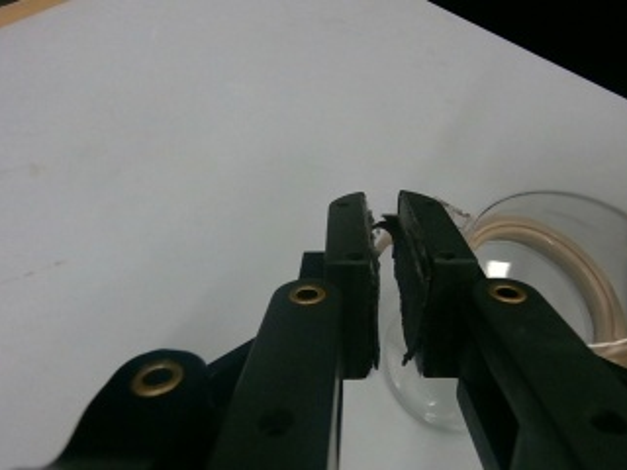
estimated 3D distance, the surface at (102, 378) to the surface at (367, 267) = 18.4cm
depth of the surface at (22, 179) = 27.0cm
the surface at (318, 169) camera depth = 31.4cm
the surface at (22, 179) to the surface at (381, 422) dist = 25.3cm
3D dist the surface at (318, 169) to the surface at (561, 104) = 28.8cm
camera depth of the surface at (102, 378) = 21.4cm
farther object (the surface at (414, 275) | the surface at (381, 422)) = the surface at (381, 422)
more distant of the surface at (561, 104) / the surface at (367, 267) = the surface at (561, 104)
